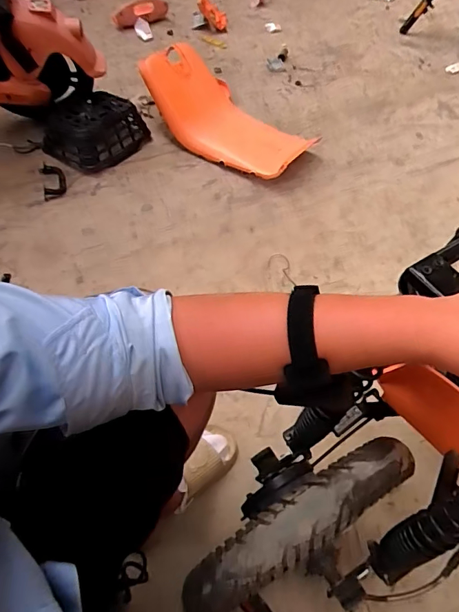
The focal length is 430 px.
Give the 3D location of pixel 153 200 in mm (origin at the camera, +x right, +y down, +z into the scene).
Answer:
(-247, -341, 1408)

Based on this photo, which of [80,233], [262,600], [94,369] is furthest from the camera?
[80,233]

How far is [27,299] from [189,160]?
4.306 feet

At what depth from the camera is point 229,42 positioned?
6.847 ft

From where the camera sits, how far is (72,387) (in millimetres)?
300

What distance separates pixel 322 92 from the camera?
6.333 feet

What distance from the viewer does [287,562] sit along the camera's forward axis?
48.5cm

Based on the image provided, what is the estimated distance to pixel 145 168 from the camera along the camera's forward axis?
4.899 ft

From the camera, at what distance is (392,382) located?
2.189 feet

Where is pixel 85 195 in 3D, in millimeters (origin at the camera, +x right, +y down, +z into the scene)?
(-460, -352, 1382)

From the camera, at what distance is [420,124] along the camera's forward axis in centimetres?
181.9

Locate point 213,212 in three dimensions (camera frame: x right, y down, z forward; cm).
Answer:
(-5.1, -29.7, 137.9)

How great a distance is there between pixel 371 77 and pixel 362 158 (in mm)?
663

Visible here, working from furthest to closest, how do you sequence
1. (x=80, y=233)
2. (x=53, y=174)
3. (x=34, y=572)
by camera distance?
1. (x=53, y=174)
2. (x=80, y=233)
3. (x=34, y=572)

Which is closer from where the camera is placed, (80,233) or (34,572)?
(34,572)

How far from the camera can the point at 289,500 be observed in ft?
1.661

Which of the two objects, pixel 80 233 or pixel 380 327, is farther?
pixel 80 233

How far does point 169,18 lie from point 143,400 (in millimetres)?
2312

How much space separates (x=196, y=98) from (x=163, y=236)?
2.028 ft

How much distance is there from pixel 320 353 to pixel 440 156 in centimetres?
163.3

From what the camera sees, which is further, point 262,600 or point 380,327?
point 262,600

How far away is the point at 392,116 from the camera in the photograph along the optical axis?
72.94 inches

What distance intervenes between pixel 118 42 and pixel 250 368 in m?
2.085
